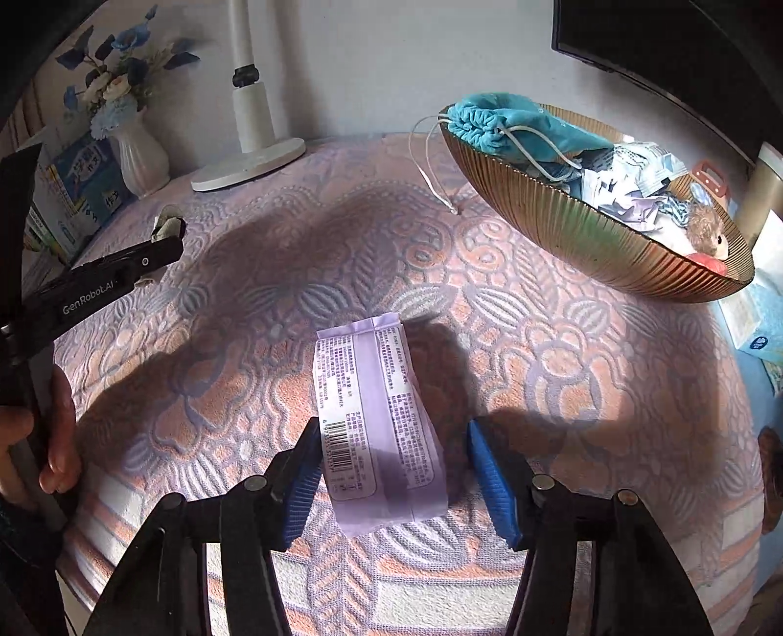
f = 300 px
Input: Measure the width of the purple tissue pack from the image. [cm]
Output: Around 3.9 cm
